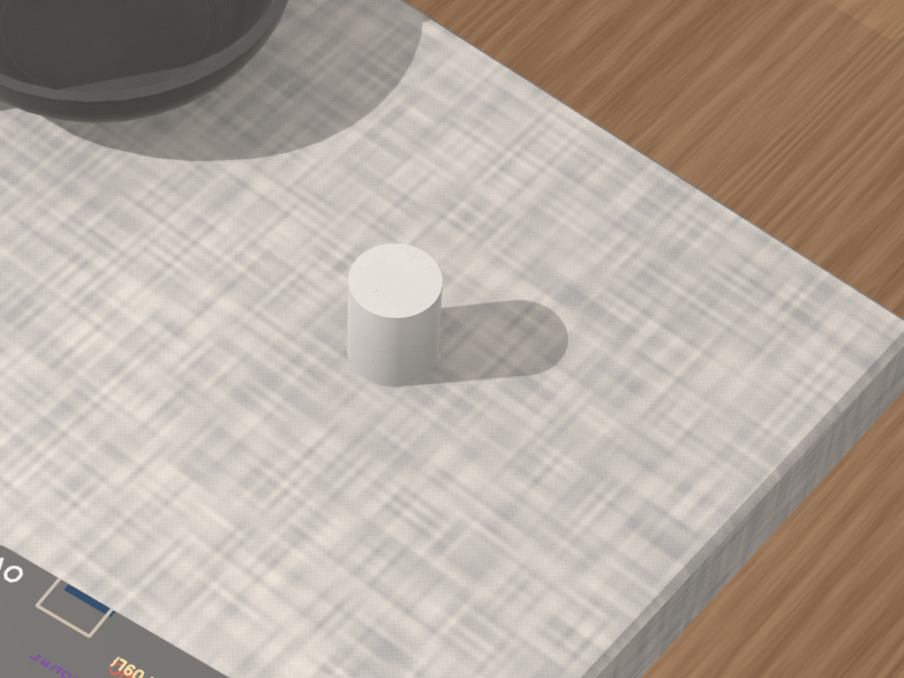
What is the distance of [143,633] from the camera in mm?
651

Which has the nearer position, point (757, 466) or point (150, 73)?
point (757, 466)

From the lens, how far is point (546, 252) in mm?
719

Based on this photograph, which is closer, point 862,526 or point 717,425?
point 717,425

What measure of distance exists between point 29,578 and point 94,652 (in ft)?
0.080

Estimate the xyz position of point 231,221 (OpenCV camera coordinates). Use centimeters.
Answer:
(-5.3, -2.8, 72.1)

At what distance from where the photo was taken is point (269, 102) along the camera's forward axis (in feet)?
2.442

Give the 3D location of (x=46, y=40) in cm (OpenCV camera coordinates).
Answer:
(-10.2, -7.5, 74.9)

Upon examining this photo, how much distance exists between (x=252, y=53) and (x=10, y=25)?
70 millimetres

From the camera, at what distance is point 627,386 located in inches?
27.43

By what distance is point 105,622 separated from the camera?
0.652 m

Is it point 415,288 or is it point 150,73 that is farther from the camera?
point 150,73

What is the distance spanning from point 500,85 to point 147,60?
0.089 m

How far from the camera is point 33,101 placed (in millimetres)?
708

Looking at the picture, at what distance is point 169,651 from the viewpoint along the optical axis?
2.128ft

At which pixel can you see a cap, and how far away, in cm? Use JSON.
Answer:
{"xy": [394, 314], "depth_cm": 67.3}

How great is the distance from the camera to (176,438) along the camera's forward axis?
0.683 meters

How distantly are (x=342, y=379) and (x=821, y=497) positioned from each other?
42.19 inches
